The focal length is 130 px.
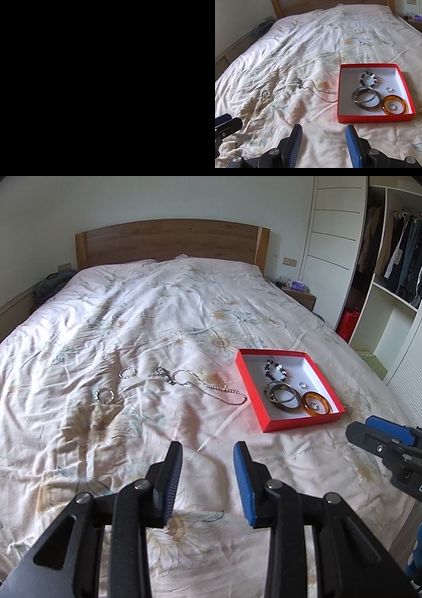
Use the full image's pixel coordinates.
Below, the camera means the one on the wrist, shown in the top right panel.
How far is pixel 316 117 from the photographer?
35.3cm

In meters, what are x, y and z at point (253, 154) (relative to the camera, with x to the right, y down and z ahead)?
(-0.184, 0.190, 0.280)

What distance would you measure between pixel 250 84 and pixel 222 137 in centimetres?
49.4

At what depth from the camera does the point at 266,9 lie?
182.4 cm

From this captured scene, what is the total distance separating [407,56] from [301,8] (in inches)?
70.69

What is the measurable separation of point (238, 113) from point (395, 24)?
1215 mm

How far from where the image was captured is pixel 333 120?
0.33 meters

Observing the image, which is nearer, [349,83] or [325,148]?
[325,148]

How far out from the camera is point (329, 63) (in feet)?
1.73

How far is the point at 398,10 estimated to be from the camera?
1.46 meters

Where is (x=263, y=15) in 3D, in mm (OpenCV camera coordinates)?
(-995, -1256, 1900)

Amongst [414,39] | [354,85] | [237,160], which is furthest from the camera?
[414,39]

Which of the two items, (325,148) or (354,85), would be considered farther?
(354,85)

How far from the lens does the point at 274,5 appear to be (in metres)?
1.75

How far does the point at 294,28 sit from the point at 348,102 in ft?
3.78

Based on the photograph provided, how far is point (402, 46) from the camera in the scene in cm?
51.7

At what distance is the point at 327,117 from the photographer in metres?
0.34

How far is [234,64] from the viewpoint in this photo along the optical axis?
967 millimetres

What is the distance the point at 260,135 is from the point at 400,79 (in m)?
0.48

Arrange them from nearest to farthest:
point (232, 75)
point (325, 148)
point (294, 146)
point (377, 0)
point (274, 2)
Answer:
point (294, 146) → point (325, 148) → point (232, 75) → point (377, 0) → point (274, 2)

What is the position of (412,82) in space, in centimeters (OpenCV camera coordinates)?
(31.0, -1.0, 34.0)

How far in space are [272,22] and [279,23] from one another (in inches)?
18.94

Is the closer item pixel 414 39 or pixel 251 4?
pixel 414 39
